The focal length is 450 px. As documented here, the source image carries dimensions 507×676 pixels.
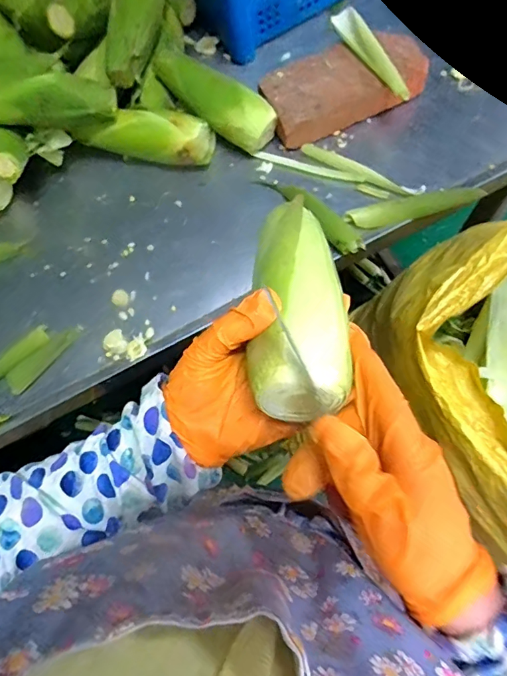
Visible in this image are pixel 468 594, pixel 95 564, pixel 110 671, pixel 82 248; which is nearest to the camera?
pixel 110 671

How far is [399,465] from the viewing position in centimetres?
25.0

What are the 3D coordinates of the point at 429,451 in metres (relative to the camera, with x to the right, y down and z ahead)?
(0.099, 0.064, 0.256)

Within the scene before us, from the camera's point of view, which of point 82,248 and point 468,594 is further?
point 82,248

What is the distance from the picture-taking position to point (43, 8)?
0.651 meters

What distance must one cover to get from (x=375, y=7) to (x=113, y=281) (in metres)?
0.620

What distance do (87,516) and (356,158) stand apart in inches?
23.27

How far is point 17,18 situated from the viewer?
632 mm

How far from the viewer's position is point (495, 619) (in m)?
0.241

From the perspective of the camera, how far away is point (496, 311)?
0.492 m

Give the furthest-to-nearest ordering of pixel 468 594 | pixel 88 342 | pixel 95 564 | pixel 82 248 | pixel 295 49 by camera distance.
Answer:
1. pixel 295 49
2. pixel 82 248
3. pixel 88 342
4. pixel 468 594
5. pixel 95 564

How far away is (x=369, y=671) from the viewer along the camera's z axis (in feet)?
0.681

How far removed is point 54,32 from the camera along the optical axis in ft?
2.170

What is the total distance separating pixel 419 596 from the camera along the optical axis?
23.9 cm

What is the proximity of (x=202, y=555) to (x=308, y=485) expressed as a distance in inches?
3.11

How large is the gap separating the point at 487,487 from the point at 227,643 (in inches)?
13.44

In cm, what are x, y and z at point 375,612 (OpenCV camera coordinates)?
(6.7, 15.0, 24.8)

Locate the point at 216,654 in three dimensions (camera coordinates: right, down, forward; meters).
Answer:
(-0.017, 0.141, 0.202)

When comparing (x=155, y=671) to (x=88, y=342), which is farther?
(x=88, y=342)

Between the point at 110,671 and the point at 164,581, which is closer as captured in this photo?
the point at 110,671

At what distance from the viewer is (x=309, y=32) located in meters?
0.750

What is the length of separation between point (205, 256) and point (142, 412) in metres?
0.374

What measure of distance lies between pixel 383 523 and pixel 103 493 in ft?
0.631
